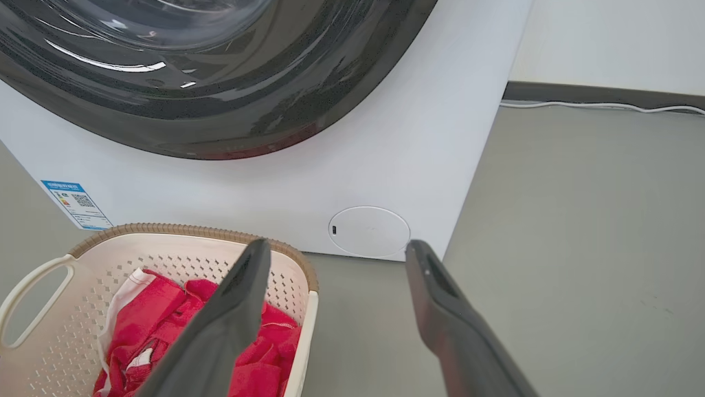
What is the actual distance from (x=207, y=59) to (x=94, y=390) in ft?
1.28

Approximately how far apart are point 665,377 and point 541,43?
61.4cm

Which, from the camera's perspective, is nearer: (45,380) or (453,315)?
(453,315)

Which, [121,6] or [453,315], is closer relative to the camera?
[453,315]

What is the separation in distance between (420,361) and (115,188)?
0.45 meters

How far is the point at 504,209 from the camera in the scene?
1.862 feet

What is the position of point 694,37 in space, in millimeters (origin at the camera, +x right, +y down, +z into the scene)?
(651, -307, 674)

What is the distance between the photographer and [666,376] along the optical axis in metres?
0.37

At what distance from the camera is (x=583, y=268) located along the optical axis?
0.48 meters

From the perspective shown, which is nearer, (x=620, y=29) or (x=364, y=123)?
(x=364, y=123)

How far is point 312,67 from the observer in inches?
10.36

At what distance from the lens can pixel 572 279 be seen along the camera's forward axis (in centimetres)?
46.9

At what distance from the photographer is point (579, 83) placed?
0.77 meters

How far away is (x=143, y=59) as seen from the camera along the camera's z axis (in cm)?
28.9

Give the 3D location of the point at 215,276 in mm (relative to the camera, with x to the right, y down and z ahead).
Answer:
(-175, 100, 421)

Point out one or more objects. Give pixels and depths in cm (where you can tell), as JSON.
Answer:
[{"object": "basket", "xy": [50, 356], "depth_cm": 32.1}, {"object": "white cable", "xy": [635, 107]}]

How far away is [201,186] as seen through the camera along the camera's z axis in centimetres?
41.1

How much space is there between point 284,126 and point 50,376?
0.35 metres
